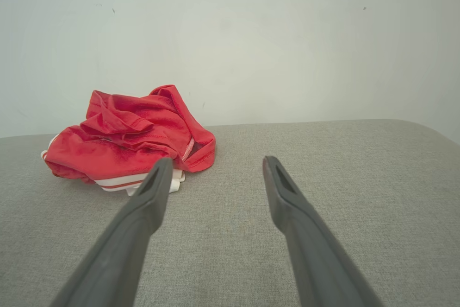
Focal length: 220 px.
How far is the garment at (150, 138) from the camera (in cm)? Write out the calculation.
Actual size ≈ 20.9 cm
Opposite edges: (49, 145), (213, 135)
Size in pixels = √((213 − 49)² + (145 − 135)²) = 164 px
Distance from the camera = focal length × actual size ÷ size in pixels = 220 × 20.9 ÷ 164 = 28.0 cm
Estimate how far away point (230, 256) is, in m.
0.199
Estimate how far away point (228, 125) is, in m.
0.463
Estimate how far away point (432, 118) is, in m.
0.564
